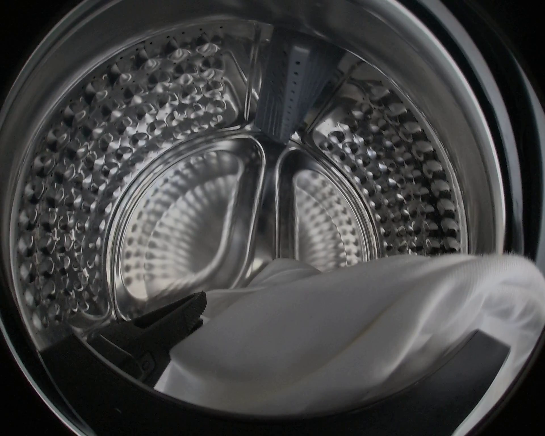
Input: Do you think the steel drum at [169, 142] or the spot at pixel [291, 162] is closer to the camera?
Output: The closer one is the steel drum at [169, 142].
Input: camera to the spot at pixel [363, 163] longer than camera to the spot at pixel [311, 140]? (Y/N)
Output: N
Input: the camera and the spot at pixel [212, 178] more than 50 centimeters apart? (Y/N)
Output: N
Input: what's the real distance the steel drum at [169, 142] to the spot at pixel [212, 178]
Round it.
Output: About 7 centimeters.
Input: 9.4 centimeters — is the spot at pixel [257, 171] closer than that to the camera? (Y/N)
Output: N
Input: How far is the spot at pixel [337, 116] from me, looking through this camera? Round it.
Output: Depth: 14 centimeters.
